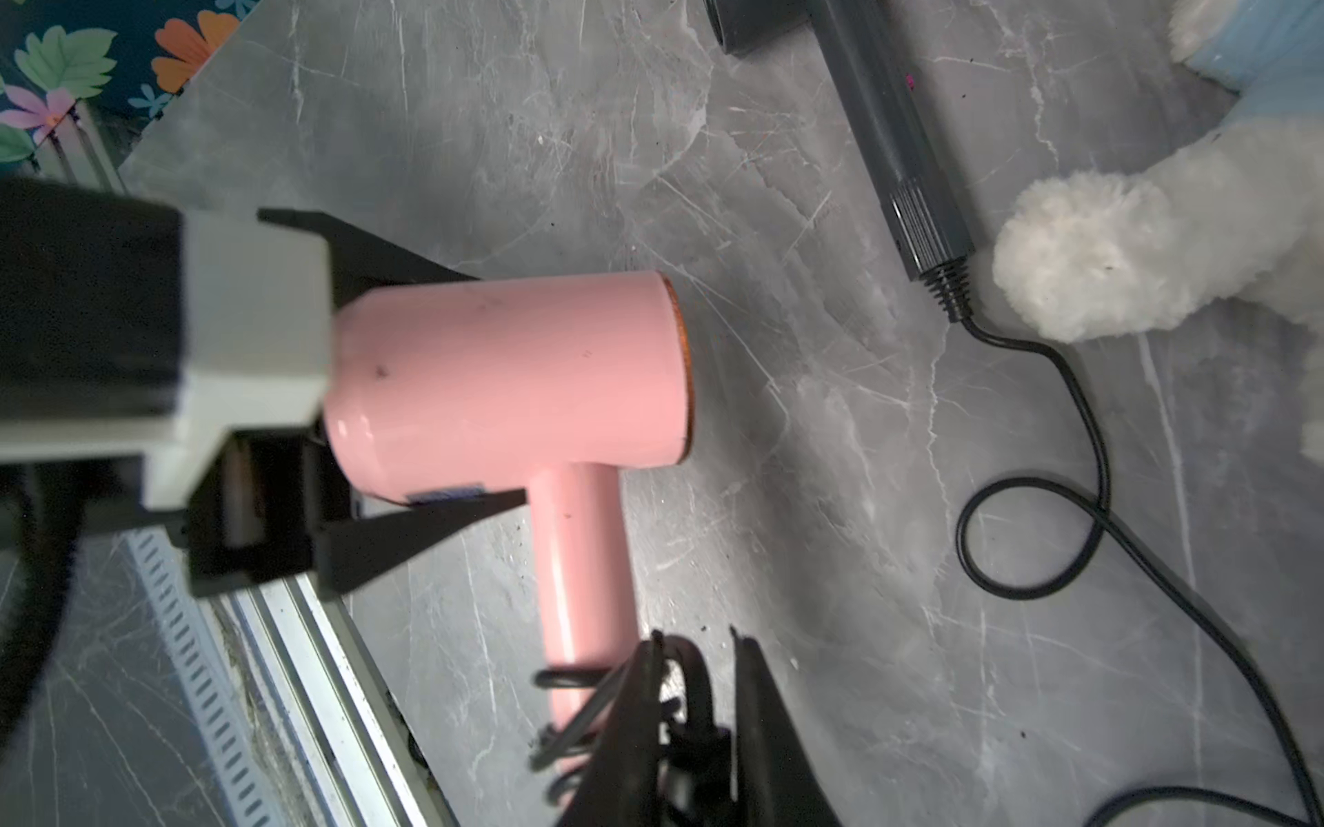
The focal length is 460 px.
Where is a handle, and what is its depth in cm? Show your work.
Position in the image: (581, 553)
Opposite edges: (535, 573), (629, 560)
Size in pixels = √((629 − 535)² + (573 − 560)²) = 95 px
Real size ≈ 3.4 cm
Distance from the camera = focal length × real size / size in pixels = 460 × 3.4 / 95 = 16.5 cm
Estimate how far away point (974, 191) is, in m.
0.271
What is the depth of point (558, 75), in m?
0.340
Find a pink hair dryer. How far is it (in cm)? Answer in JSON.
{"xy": [498, 386], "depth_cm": 15.0}
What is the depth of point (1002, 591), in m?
0.243
